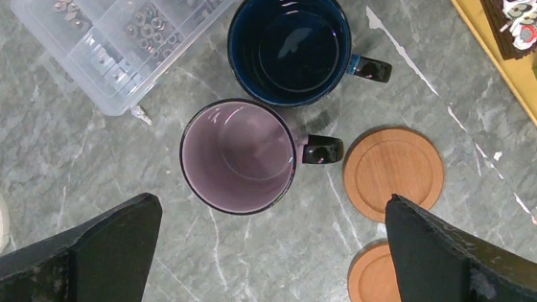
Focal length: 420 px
Along the horizontal axis, is the end effector left of the mauve mug seen at (238, 156)? Return a boolean. false
Is the navy mug seen at (289, 41) down or up from the mauve mug seen at (238, 156) as it appears in the image? up
